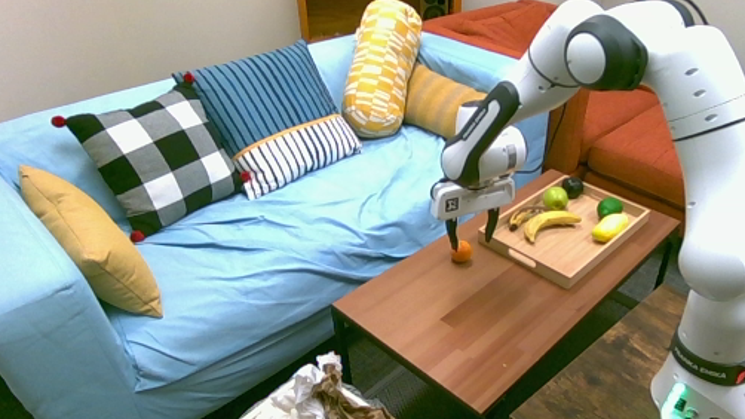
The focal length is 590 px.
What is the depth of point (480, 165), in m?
1.119
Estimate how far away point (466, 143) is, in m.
1.092
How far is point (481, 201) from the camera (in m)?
1.332
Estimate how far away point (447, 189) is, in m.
1.279
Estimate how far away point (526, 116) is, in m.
1.020
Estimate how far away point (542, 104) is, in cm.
99.8
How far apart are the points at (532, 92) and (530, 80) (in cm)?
2.0
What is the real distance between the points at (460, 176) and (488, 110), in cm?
14.9
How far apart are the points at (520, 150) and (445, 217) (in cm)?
24.0
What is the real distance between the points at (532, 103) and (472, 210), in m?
0.386
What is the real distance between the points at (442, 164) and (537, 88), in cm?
25.9
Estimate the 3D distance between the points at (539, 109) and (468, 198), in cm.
35.2
